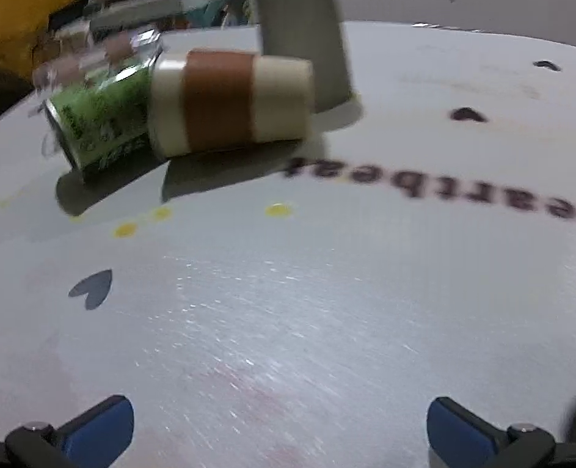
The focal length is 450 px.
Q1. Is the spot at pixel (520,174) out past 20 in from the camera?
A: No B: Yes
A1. A

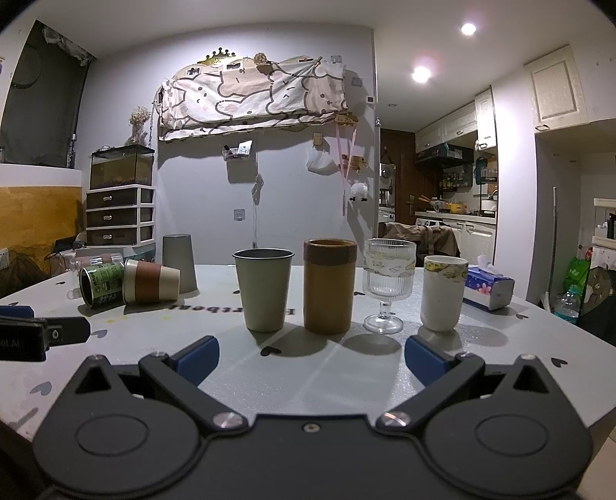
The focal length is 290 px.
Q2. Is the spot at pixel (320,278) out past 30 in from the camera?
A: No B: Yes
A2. A

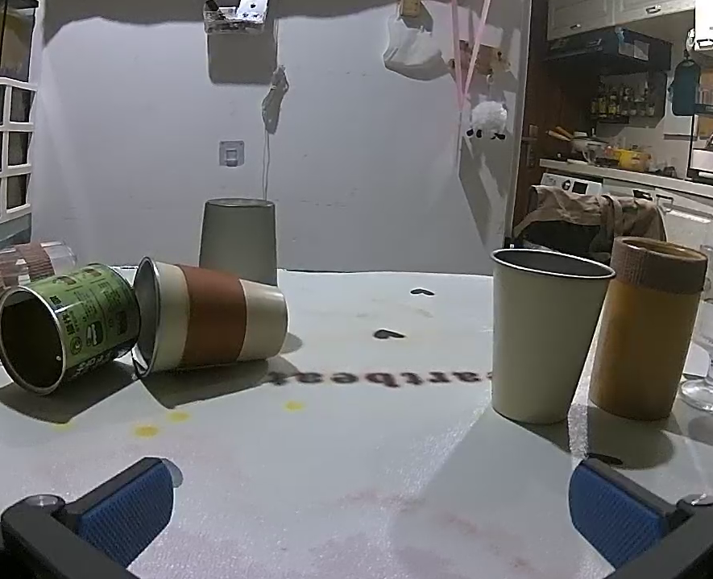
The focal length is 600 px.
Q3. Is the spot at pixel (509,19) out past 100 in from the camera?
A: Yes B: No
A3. B

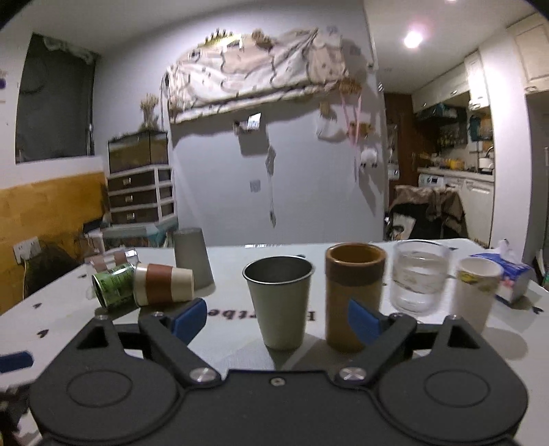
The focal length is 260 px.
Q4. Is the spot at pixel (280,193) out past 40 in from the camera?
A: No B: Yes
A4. B

